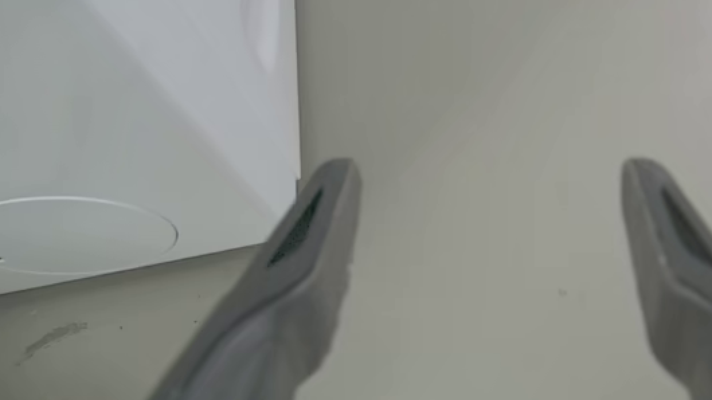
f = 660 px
Q: What is the depth value of the spot at pixel (x=233, y=212)? Tell me briefly.
A: About 0.414m from the camera.
Q: Looking at this photo, would you say the spot at pixel (x=296, y=128) is nearer to the camera than the spot at pixel (x=15, y=152)? Answer yes or no.
A: no
Q: Between the spot at pixel (x=155, y=34) and the spot at pixel (x=468, y=82), how much farther out is the latter? Answer in a sentence.
A: The gap is 0.223m.
Q: Between the spot at pixel (x=155, y=34) and the spot at pixel (x=15, y=152), how far is it? Tell me briefly.
A: Somewhere around 0.097m.
Q: What is the distance between the spot at pixel (x=132, y=125) and the spot at pixel (x=233, y=212), measured point to point? Tell me briefly.
A: Roughly 0.103m.
Q: Guess how far the spot at pixel (x=132, y=125) is from the lens. Tell me briefly.
A: About 0.325m from the camera.
Q: Calculate the distance from the spot at pixel (x=468, y=82) to the spot at pixel (x=649, y=98). Answer in a sentence.
A: That's roughly 0.141m.
Q: From the camera, how far is the spot at pixel (x=649, y=98)? Answer in a sentence.
A: That's 0.461m.
